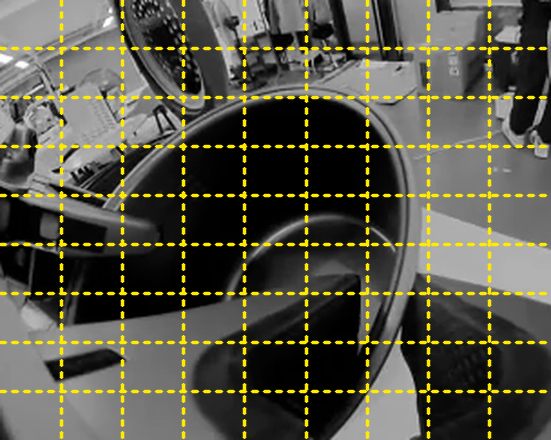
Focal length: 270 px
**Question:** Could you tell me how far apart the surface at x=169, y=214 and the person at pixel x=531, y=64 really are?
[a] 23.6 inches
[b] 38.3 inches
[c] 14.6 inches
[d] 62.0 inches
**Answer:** [d] 62.0 inches

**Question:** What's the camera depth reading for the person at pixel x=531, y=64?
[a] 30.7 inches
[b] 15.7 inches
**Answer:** [a] 30.7 inches

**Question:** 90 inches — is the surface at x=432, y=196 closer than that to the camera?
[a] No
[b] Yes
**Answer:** [b] Yes

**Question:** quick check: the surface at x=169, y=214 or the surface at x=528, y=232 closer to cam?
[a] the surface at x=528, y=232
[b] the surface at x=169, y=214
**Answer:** [b] the surface at x=169, y=214

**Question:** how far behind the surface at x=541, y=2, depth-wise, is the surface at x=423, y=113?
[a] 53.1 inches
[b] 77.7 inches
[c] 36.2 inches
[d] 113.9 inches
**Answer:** [a] 53.1 inches

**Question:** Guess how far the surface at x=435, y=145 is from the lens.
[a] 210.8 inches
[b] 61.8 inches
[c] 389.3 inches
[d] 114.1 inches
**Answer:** [b] 61.8 inches

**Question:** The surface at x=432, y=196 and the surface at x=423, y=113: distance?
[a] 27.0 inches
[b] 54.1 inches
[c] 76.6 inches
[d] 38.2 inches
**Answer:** [d] 38.2 inches

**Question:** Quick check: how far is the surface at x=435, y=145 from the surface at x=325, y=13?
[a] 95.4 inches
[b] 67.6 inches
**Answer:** [a] 95.4 inches

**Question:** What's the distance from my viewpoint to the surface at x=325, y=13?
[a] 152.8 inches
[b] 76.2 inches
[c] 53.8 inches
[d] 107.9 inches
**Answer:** [d] 107.9 inches

